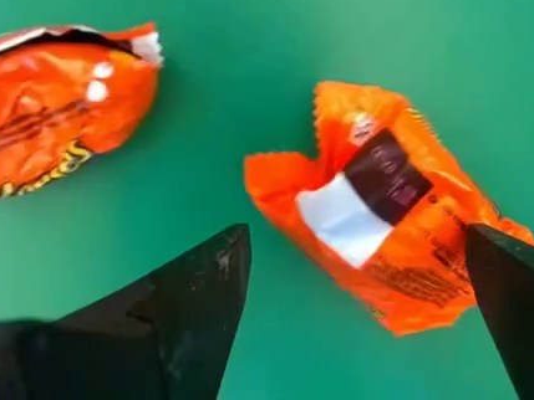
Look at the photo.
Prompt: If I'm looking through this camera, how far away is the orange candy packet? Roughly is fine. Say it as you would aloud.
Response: ten centimetres

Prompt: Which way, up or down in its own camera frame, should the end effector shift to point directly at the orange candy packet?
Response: up

